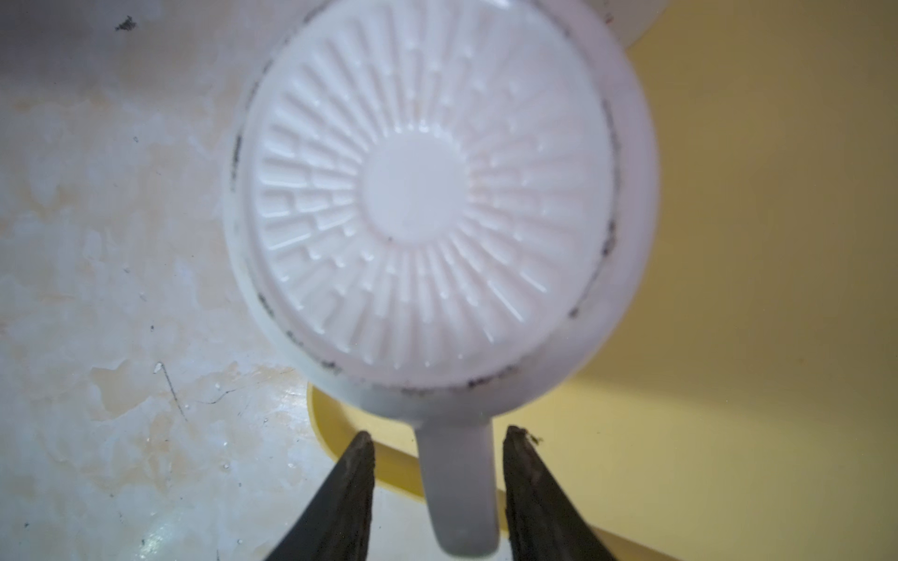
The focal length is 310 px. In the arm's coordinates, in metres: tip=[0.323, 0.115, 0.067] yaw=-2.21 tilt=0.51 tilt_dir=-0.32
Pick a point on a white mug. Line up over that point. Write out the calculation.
White mug: pixel (441, 191)
Spot straight below the gripper: (432, 445)
Offset right in the picture: about 0.008 m
Offset up in the picture: about 0.063 m
Picture right, in the arm's axes = (cos(yaw), sin(yaw)) = (cos(-2.21), sin(-2.21)) = (-0.597, -0.803)
Picture up, in the arm's axes = (-sin(yaw), cos(yaw)) = (0.803, -0.597)
Move = offset right * picture right + offset up * picture up = 0.008 * (-0.597, -0.803) + 0.063 * (0.803, -0.597) = (0.046, -0.044) m
New position = tip + move = (0.323, 0.115) + (0.046, -0.044) = (0.369, 0.071) m
Distance to move = sqrt(0.046^2 + (-0.044)^2) = 0.064 m
Lined up before the move (within 0.02 m)? 0.064 >= 0.02, so no
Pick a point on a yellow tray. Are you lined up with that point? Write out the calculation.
Yellow tray: pixel (731, 407)
Spot straight below the gripper: (432, 445)
Offset right in the picture: about 0.114 m
Offset up in the picture: about -0.004 m
Picture right, in the arm's axes = (cos(yaw), sin(yaw)) = (cos(-2.21), sin(-2.21)) = (-0.597, -0.803)
Picture up, in the arm's axes = (-sin(yaw), cos(yaw)) = (0.803, -0.597)
Move = offset right * picture right + offset up * picture up = 0.114 * (-0.597, -0.803) + (-0.004) * (0.803, -0.597) = (-0.071, -0.089) m
New position = tip + move = (0.323, 0.115) + (-0.071, -0.089) = (0.252, 0.026) m
Distance to move = sqrt((-0.071)^2 + (-0.089)^2) = 0.114 m
Lined up (within 0.02 m)? 0.114 >= 0.02, so no
